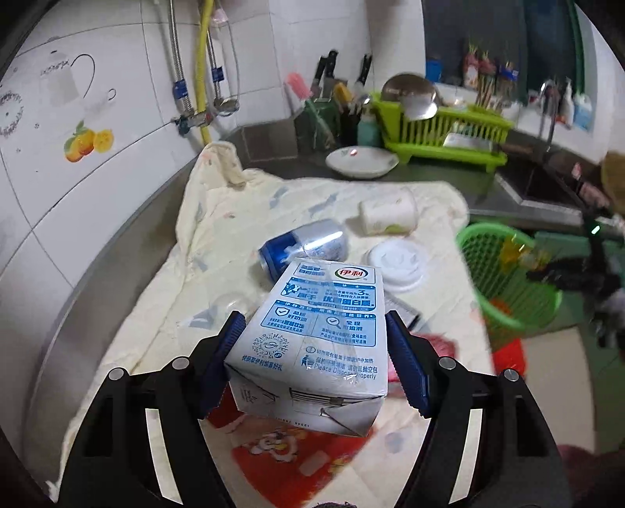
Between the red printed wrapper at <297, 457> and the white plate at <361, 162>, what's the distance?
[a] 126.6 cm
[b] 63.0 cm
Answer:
[b]
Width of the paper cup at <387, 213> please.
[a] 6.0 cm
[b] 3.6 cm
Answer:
[a]
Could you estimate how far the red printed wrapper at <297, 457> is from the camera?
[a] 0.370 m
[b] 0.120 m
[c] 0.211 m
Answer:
[b]
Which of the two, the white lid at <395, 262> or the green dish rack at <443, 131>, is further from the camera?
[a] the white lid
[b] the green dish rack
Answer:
[b]
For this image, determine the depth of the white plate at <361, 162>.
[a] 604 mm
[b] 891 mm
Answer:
[a]
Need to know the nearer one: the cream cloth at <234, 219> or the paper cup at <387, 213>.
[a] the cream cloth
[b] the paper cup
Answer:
[b]
